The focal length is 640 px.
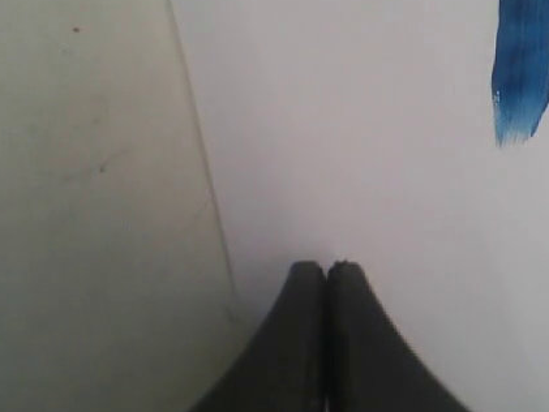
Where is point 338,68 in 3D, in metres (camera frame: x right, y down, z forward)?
(0.015, -0.033, 0.151)

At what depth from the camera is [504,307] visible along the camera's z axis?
166mm

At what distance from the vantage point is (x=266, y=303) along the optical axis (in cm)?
12.8

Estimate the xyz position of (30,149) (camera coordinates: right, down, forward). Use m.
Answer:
(-0.040, -0.010, 0.110)

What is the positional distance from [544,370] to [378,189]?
0.068 metres

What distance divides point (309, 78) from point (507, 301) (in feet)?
0.258

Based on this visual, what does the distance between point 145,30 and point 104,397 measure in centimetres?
6.6

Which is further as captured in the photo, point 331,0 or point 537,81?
point 537,81

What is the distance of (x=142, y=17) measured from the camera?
0.411 feet

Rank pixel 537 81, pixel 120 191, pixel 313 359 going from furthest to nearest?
pixel 537 81
pixel 120 191
pixel 313 359

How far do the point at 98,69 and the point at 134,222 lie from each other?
0.095ft

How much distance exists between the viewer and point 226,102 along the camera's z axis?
0.132 metres

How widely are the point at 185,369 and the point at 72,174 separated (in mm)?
39

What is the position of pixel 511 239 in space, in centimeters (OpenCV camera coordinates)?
(6.5, 0.9, 17.3)

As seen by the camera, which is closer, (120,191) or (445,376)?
(120,191)

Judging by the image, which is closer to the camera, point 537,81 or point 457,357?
point 457,357

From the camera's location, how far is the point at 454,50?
0.175 m

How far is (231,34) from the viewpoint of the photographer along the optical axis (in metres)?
0.136

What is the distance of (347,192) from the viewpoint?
145 millimetres

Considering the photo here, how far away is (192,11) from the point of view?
0.431 ft

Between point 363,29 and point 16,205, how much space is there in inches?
3.64

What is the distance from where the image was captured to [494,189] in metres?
0.173

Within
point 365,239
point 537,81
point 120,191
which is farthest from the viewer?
point 537,81
